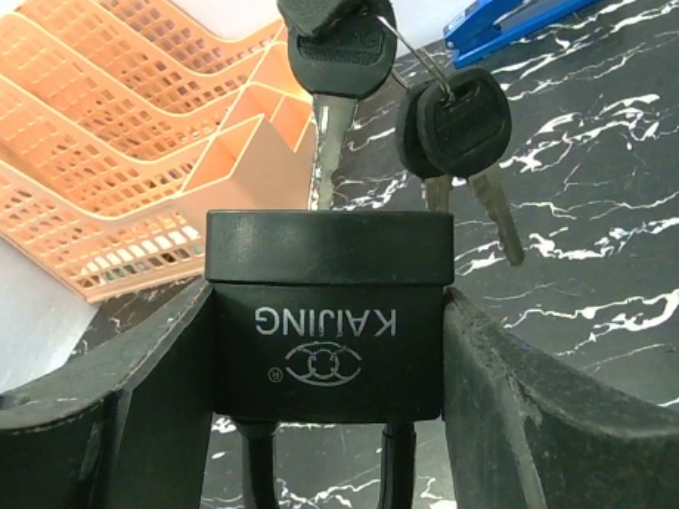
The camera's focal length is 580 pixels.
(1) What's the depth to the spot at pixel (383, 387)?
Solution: About 12.7 cm.
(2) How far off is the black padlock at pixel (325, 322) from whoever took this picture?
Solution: About 12.4 cm.
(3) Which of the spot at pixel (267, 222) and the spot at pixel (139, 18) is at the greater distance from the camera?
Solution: The spot at pixel (139, 18).
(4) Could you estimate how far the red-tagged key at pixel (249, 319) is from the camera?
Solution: Not visible.
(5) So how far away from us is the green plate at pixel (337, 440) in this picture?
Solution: Not in this picture.
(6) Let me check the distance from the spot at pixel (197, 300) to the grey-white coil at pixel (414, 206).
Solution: Not in this picture.
